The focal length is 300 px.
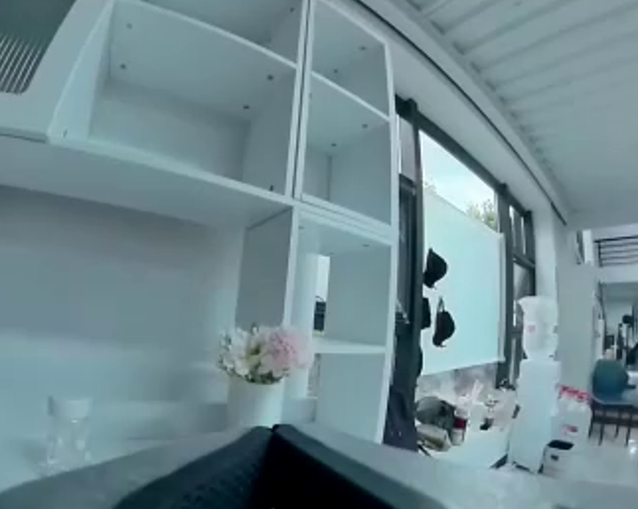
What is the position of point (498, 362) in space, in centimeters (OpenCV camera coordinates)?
(178.1, 100.6, 263.4)

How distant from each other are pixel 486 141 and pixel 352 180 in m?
2.155

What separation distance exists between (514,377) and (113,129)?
3.578m

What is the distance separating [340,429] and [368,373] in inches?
6.88

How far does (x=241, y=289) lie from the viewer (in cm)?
65.2

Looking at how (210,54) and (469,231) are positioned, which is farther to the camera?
(469,231)

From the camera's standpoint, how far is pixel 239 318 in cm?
63.5

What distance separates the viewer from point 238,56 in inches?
21.70

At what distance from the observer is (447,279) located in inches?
82.58

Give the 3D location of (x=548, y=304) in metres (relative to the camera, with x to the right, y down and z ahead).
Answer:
(1.808, 0.355, 2.076)

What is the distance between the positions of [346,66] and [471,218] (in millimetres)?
1956

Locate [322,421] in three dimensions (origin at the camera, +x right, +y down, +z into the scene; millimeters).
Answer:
(21, 451, 737)

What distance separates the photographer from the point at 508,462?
74.55 inches

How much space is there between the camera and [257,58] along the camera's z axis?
22.05 inches

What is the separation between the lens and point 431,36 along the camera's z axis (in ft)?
5.243

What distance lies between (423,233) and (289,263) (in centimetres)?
146.3

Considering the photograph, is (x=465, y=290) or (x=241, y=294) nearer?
(x=241, y=294)

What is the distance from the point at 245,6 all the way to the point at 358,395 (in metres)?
1.069

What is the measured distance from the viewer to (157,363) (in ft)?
1.993

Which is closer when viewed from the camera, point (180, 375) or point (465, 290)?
point (180, 375)

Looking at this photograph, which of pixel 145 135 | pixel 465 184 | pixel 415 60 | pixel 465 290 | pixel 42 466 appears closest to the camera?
pixel 42 466

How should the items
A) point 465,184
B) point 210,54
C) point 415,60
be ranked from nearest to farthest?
point 210,54 < point 415,60 < point 465,184

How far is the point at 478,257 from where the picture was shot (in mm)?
2483
